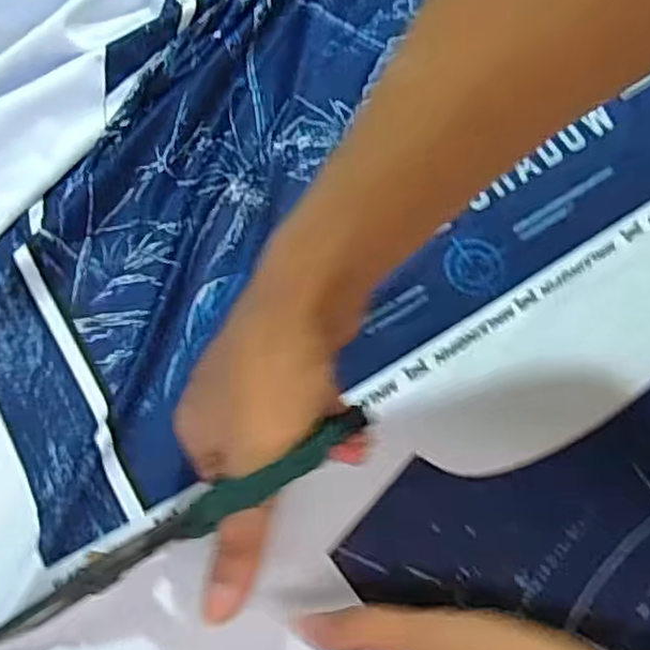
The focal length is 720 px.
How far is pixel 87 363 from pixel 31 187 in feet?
0.401

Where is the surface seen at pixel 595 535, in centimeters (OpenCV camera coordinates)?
(14.7, 11.6, 40.5)

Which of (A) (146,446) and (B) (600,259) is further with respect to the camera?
(B) (600,259)

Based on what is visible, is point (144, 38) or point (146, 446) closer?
point (146, 446)

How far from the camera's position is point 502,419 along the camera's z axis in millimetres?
418

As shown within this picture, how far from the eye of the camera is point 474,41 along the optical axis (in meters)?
0.231

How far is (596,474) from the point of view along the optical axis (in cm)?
41.8

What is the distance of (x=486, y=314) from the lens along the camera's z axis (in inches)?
17.31

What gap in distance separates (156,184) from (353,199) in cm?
23.1

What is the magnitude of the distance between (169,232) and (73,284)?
68 mm

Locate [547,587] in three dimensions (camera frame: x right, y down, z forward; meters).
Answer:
(0.118, 0.141, 0.393)

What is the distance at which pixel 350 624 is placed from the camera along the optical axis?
329 mm

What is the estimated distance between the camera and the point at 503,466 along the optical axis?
16.15 inches

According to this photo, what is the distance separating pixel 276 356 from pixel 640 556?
0.834 ft

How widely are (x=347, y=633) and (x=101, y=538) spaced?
14.2 centimetres

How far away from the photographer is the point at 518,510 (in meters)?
0.410

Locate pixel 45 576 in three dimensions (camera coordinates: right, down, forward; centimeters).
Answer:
(-14.5, 13.0, 35.5)

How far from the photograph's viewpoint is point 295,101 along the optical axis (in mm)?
475

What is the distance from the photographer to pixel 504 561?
399mm

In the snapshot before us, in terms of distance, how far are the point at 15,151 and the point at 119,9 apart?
119 mm
